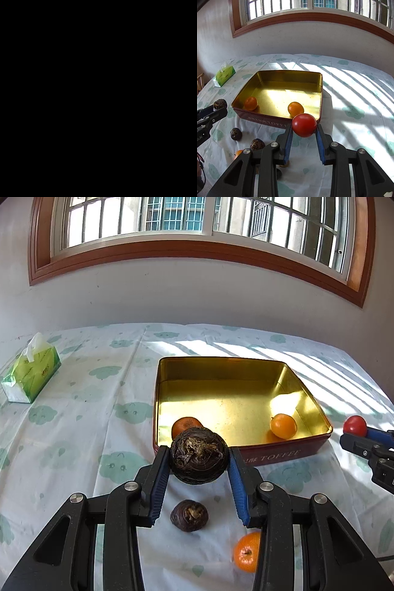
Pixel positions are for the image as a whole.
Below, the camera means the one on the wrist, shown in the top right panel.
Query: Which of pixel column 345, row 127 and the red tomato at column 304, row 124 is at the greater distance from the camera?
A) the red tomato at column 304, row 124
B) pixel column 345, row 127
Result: B
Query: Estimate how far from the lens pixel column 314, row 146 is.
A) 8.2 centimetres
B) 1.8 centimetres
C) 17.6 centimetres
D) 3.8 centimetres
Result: C
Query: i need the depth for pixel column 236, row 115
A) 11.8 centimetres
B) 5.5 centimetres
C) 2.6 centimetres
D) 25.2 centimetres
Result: D
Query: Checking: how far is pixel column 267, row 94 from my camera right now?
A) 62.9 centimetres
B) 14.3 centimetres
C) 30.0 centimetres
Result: C
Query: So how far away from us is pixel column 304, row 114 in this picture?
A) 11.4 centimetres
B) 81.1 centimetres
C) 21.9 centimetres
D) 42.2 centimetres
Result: A
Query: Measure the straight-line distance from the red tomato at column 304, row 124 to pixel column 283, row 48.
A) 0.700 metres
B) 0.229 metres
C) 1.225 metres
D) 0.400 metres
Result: A
